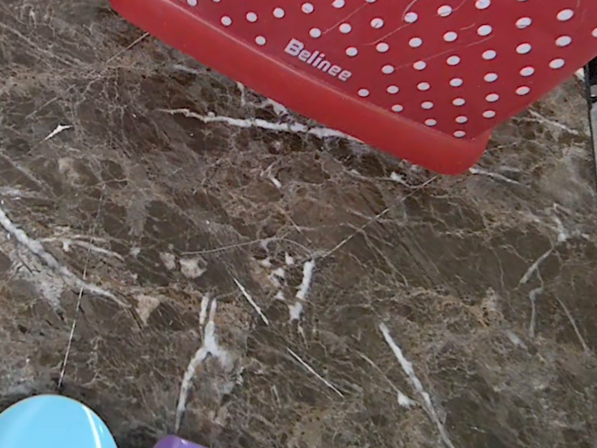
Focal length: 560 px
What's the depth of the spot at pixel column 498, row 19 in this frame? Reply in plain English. Around 31.9cm.
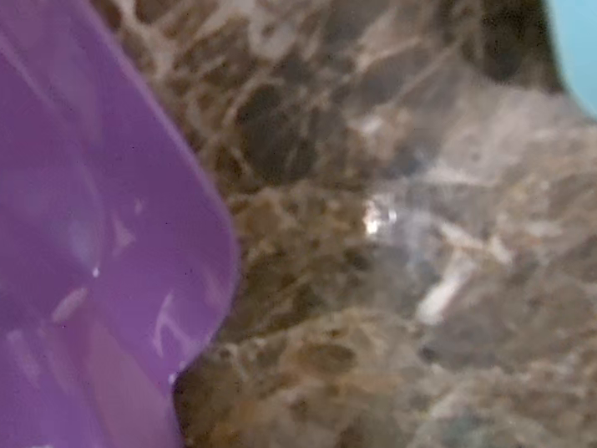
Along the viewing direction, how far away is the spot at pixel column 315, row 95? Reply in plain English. Roughly 7.8cm from the viewpoint.
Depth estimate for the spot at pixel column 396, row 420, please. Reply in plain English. 10.1cm from the camera.
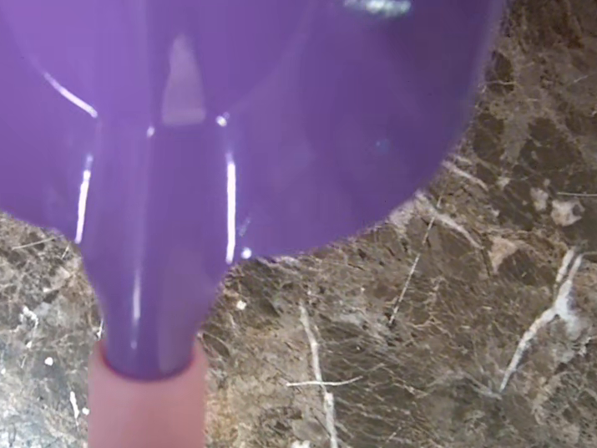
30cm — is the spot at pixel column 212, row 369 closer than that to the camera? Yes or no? Yes.
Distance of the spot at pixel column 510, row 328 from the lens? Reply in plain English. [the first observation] I'd estimate 42.8cm.
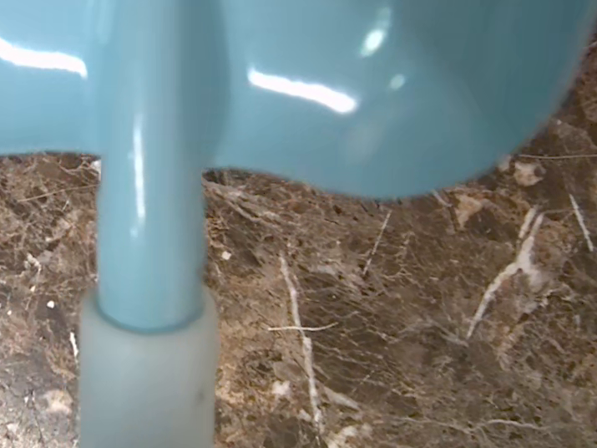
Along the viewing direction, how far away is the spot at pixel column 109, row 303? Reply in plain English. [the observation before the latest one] That's 7.5cm.
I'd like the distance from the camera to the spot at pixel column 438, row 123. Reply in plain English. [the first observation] 39.3cm from the camera.
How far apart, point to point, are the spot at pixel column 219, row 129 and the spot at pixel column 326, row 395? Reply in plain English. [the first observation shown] It's about 16.4cm.
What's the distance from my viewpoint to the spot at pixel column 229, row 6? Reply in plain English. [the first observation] Estimated at 33.0cm.
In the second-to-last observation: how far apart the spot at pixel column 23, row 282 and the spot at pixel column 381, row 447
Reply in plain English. ~17.9cm
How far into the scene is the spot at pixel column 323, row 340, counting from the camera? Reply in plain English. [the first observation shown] It's about 35.4cm away.
